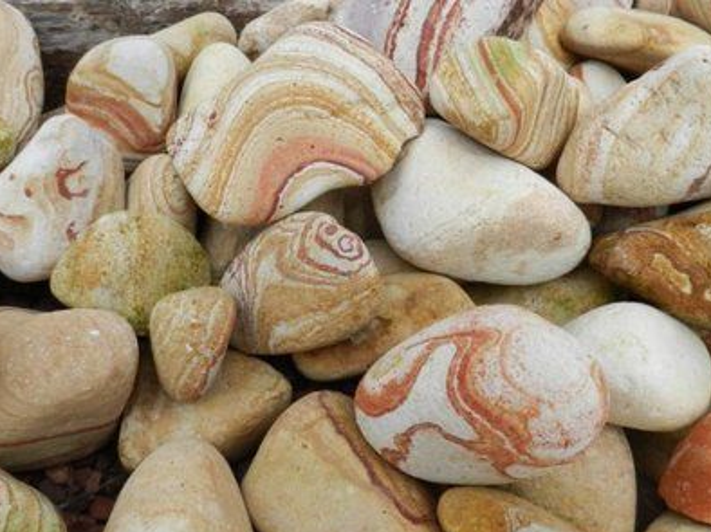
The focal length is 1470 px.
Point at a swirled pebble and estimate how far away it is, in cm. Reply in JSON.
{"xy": [286, 134], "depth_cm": 70.3}
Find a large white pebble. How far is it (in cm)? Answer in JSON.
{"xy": [477, 213], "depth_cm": 69.6}
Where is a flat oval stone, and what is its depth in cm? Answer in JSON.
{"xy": [367, 529], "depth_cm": 64.9}
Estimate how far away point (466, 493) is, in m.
0.648
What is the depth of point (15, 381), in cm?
64.7
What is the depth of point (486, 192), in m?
0.700
